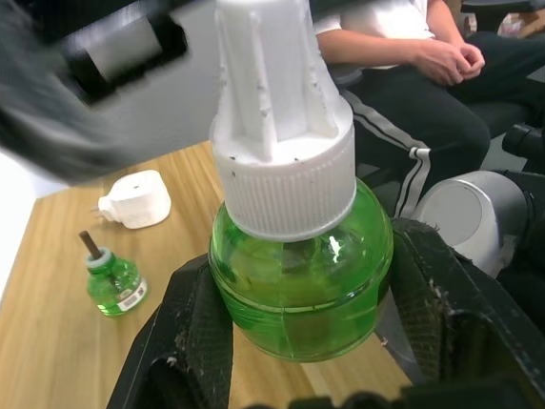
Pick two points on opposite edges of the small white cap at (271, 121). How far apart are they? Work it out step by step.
True span ≈ 2.4 cm
Edges: (214, 121), (352, 121)
Apparent span = 352 − 214 = 138 px
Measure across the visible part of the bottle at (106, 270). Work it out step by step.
True span ≈ 3.2 cm
Edges: (87, 285), (122, 259)
Apparent span = √((122 − 87)² + (285 − 259)²) = 44 px
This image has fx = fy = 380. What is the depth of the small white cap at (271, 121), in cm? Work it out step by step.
Distance = focal length × true span / apparent span = 380 × 2.4 / 138 = 6.6 cm
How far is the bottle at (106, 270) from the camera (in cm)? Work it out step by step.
Distance = focal length × true span / apparent span = 380 × 3.2 / 44 = 27.6 cm
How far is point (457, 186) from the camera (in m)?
0.330
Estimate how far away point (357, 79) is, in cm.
88.8
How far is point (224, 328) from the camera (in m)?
0.086
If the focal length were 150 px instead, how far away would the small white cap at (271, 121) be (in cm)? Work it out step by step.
Distance = focal length × true span / apparent span = 150 × 2.4 / 138 = 2.6 cm
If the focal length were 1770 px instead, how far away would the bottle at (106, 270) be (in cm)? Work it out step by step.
Distance = focal length × true span / apparent span = 1770 × 3.2 / 44 = 128.7 cm
